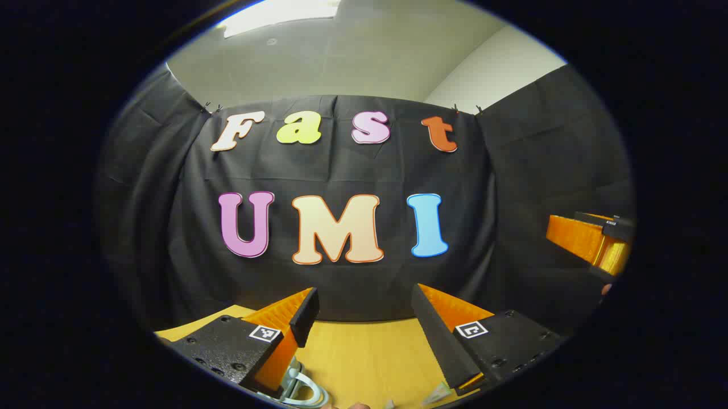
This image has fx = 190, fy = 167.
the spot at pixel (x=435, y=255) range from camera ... 677 millimetres
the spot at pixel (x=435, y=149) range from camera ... 802 millimetres
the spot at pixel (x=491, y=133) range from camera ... 835 millimetres
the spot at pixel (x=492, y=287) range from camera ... 597 millimetres
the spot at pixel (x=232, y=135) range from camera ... 736 millimetres
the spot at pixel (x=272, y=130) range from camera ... 746 millimetres
